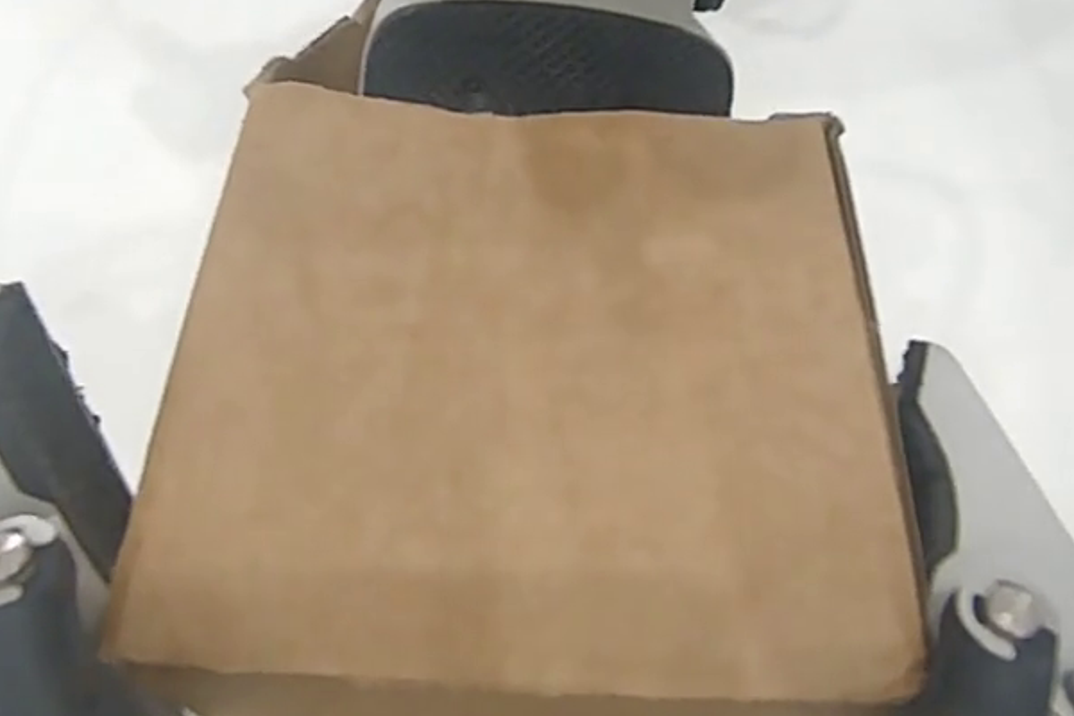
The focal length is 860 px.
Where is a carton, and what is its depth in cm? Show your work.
Position in the image: (528, 387)
Opposite edges: (160, 414), (898, 458)
Span in the image = √((898 − 160)² + (458 − 414)²) = 739 px
Physical span ≈ 8.0 cm
Distance = focal length × physical span ÷ span in the image = 860 × 8.0 ÷ 739 = 9.3 cm
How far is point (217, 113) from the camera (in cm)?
22.7
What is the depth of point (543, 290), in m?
0.101
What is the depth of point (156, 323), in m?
0.192
